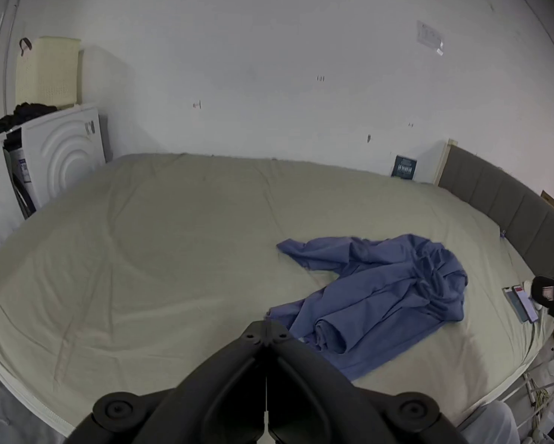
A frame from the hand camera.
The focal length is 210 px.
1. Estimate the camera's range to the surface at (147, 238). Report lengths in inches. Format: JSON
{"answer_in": 16.1}
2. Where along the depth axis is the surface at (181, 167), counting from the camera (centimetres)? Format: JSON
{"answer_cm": 78.8}
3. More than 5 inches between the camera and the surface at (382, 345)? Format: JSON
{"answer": true}
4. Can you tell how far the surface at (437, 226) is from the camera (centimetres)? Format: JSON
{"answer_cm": 60.9}
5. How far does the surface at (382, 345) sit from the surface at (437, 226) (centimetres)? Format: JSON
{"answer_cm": 55.2}
